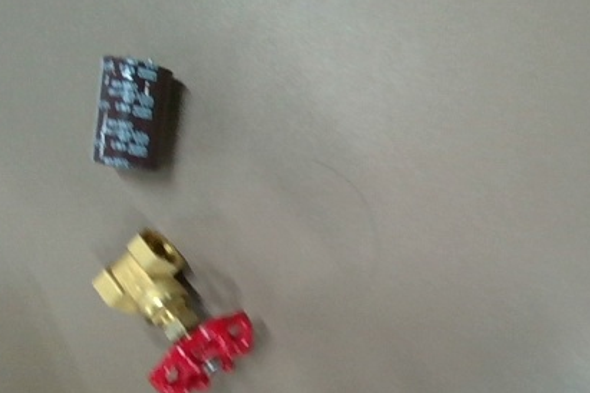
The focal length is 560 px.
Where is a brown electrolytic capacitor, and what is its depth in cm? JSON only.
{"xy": [134, 103], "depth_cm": 23.6}
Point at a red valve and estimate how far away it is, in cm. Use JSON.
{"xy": [210, 347], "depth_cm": 23.3}
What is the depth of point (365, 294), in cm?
26.7
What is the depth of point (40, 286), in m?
0.280
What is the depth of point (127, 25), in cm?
25.9
